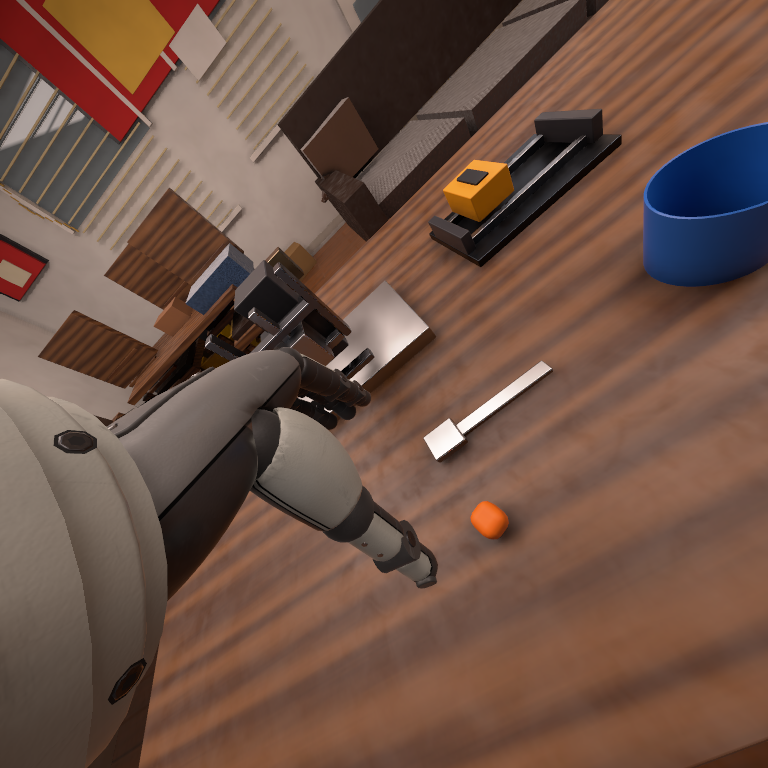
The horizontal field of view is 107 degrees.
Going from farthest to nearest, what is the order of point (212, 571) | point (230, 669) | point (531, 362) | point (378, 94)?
point (378, 94) → point (212, 571) → point (230, 669) → point (531, 362)

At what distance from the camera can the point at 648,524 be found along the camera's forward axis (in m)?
0.23

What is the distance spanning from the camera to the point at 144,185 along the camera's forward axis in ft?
8.36

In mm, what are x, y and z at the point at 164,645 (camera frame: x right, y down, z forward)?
(-386, 459, 493)

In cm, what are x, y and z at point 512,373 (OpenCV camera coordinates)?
(16.2, -1.3, 35.4)

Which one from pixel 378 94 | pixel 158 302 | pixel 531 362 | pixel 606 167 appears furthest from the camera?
pixel 158 302

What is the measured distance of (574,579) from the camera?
237 millimetres

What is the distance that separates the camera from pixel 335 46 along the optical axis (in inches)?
95.23

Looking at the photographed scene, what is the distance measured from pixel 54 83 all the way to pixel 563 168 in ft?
11.82

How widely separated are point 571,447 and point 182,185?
368.0 centimetres

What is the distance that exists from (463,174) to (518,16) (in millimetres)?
2463

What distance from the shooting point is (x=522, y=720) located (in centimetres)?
21.8

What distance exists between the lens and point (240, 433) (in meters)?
0.07

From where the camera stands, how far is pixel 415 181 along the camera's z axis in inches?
65.41

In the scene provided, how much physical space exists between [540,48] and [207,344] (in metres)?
2.31

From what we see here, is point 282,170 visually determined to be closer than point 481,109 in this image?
No

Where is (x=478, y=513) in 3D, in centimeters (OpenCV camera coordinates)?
(9.3, 12.7, 27.6)

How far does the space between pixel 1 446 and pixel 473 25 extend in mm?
3121

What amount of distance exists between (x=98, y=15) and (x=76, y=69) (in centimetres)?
38.1

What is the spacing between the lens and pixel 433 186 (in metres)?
0.70

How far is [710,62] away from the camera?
0.40m

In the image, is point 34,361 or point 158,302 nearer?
point 158,302

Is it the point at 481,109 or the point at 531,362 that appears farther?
the point at 481,109
